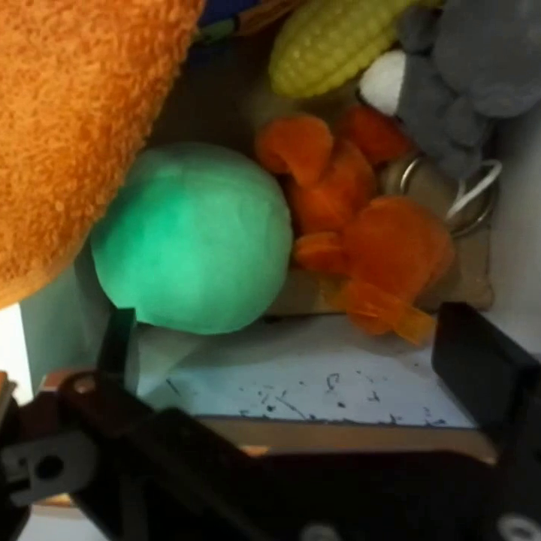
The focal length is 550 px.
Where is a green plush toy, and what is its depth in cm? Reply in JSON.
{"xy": [191, 237], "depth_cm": 16.5}
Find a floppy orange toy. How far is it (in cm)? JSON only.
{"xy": [394, 233], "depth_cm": 17.1}
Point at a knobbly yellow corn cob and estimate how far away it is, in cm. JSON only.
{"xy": [333, 43], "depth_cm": 17.6}
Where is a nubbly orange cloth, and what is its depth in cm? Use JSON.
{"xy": [30, 135], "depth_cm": 13.3}
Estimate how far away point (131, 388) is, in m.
0.14
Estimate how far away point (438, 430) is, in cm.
13.7
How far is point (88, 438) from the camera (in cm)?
10.6
